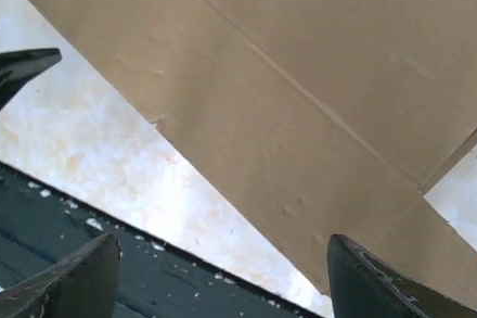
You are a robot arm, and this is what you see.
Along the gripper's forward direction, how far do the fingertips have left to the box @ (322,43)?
The box @ (322,43): 3.7 inches.
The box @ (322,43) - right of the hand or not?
yes
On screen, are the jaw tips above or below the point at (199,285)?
The jaw tips appear above the point at (199,285) in the shot.
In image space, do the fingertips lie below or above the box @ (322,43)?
The fingertips appear below the box @ (322,43) in the shot.
